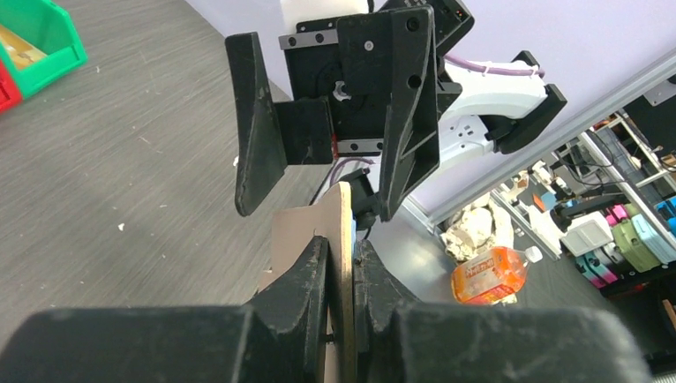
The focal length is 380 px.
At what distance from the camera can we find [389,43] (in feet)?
0.777

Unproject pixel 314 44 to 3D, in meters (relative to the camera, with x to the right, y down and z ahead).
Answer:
(-0.016, -0.098, 0.255)

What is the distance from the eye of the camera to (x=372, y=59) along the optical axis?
0.244 m

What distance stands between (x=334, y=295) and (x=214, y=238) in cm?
50.4

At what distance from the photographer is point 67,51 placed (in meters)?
0.516

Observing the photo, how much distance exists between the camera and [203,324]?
1.31 inches

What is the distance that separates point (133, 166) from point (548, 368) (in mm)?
592

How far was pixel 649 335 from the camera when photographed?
4.198m

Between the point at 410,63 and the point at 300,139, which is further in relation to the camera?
the point at 300,139

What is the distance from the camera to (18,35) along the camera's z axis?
20.72 inches

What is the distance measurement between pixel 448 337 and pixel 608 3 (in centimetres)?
84.6

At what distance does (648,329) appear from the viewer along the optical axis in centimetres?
426.2

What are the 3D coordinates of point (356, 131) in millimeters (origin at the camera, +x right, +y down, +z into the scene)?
(14, -45, 286)

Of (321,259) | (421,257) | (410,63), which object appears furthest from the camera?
(421,257)

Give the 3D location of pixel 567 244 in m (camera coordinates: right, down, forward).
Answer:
(2.582, 0.589, 4.202)

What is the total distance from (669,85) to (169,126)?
0.986 meters

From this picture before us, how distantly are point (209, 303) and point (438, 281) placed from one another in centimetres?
54.0

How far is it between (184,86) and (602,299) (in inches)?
197.14

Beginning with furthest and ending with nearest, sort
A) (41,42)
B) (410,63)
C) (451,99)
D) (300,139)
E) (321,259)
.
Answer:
1. (41,42)
2. (451,99)
3. (300,139)
4. (410,63)
5. (321,259)

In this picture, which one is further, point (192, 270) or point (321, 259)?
point (192, 270)

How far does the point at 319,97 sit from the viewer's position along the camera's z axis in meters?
0.274

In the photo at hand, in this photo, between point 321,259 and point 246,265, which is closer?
point 321,259

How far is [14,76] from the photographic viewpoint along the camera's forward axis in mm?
447
